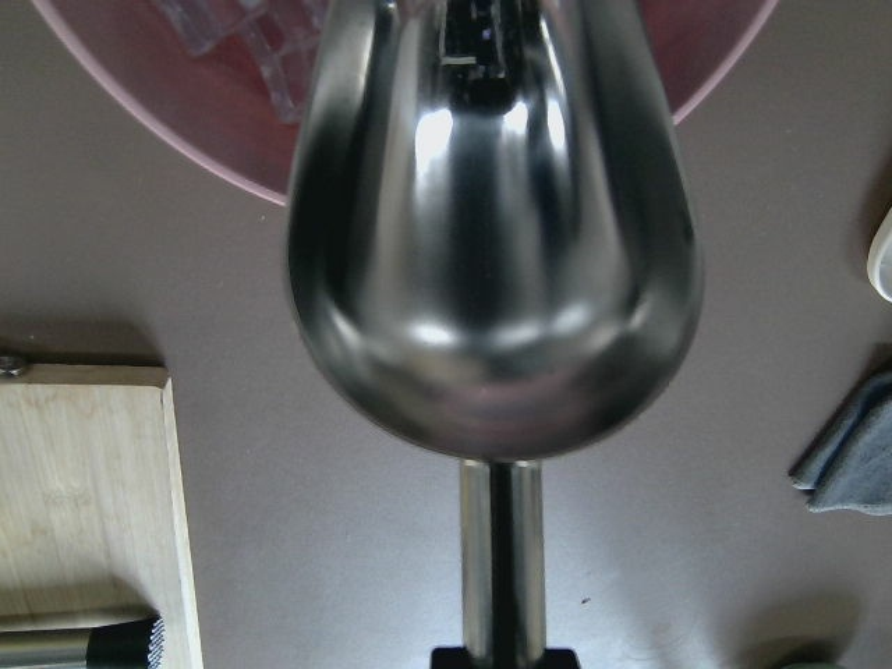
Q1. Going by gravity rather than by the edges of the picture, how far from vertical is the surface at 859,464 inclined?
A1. 85 degrees

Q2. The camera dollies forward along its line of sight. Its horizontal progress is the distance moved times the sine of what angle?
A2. 34 degrees

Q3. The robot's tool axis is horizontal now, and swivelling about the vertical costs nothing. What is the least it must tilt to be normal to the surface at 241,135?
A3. 11 degrees

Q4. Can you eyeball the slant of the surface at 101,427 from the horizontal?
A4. 1 degree

